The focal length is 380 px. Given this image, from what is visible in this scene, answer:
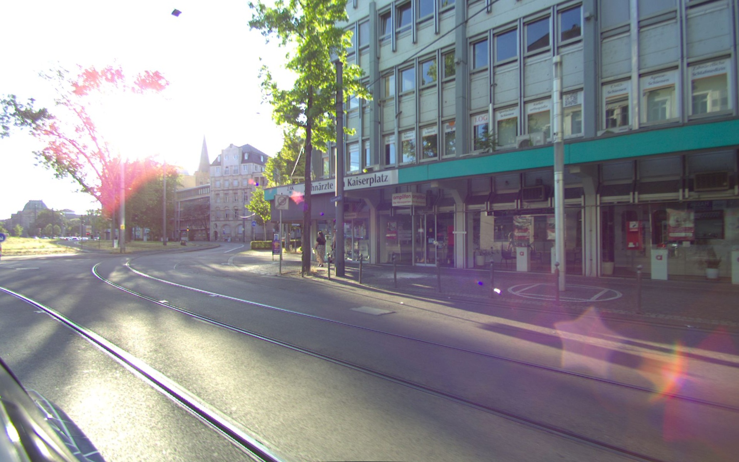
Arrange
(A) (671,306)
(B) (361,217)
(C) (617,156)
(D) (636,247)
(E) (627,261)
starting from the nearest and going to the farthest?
1. (A) (671,306)
2. (C) (617,156)
3. (D) (636,247)
4. (E) (627,261)
5. (B) (361,217)

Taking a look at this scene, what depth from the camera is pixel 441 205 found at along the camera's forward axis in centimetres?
1652

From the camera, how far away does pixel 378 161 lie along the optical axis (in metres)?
18.8

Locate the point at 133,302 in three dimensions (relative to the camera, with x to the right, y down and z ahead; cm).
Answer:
(-607, 186, 1014)

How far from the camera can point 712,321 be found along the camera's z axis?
23.9 feet

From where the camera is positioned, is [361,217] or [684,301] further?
[361,217]

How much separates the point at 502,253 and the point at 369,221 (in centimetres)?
623

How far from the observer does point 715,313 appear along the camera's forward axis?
7908mm

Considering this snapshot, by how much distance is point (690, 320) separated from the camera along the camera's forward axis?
7475 mm

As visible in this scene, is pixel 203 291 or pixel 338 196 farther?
pixel 338 196

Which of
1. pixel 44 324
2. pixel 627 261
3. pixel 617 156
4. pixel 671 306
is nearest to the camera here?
pixel 44 324

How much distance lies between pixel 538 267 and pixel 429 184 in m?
5.22

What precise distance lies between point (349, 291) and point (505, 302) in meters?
4.87

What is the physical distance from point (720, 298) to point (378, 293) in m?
8.69

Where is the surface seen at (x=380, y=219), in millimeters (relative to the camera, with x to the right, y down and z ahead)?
(797, -471, 18412)

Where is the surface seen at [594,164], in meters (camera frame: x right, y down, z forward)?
(6.15, -1.68, 10.23)

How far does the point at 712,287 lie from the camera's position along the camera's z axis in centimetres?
1200

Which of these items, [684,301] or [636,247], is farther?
[636,247]

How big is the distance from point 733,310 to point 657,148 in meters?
3.84

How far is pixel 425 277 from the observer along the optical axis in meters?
15.8

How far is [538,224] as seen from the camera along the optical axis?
18303 mm

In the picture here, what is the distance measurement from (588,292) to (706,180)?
4.17 m

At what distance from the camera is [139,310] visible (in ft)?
29.5
